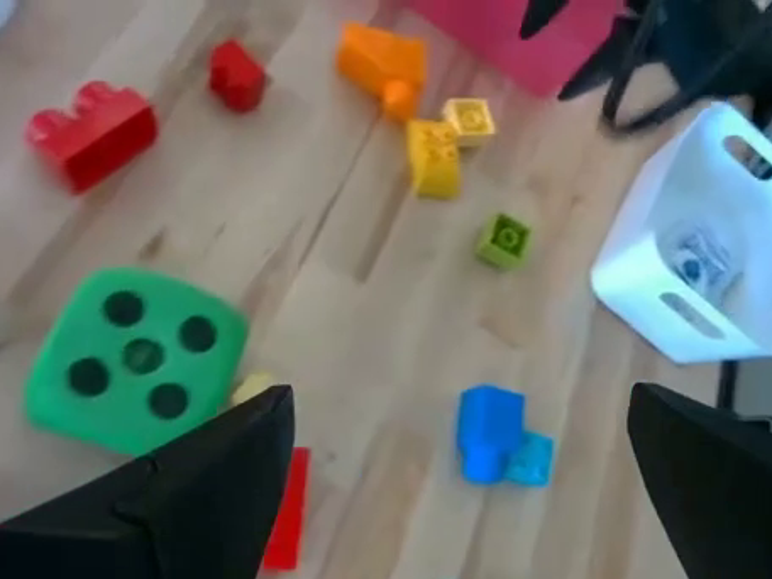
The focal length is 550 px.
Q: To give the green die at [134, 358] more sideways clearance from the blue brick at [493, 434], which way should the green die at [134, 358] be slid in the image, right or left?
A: left
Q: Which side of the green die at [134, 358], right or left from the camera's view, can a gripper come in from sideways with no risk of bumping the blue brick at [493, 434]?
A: left
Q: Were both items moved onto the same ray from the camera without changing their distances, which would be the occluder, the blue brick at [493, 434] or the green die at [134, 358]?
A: the green die
